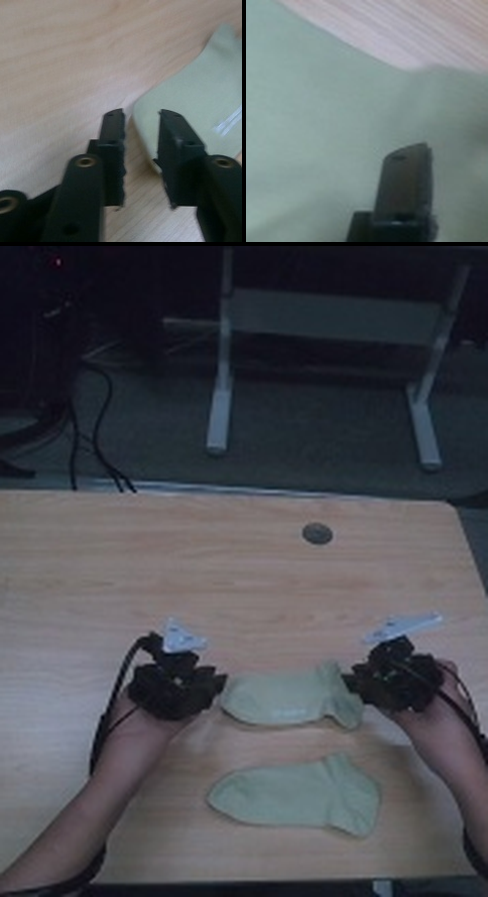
[INFO] point x=267, y=36 behind point x=294, y=187 (depth): 23 millimetres.
[INFO] dist point x=428, y=46 to point x=388, y=72: 17 millimetres.
[INFO] measured depth of point x=484, y=160: 147 millimetres.
[INFO] depth difference (point x=292, y=122 farther than point x=459, y=234): 31 millimetres.
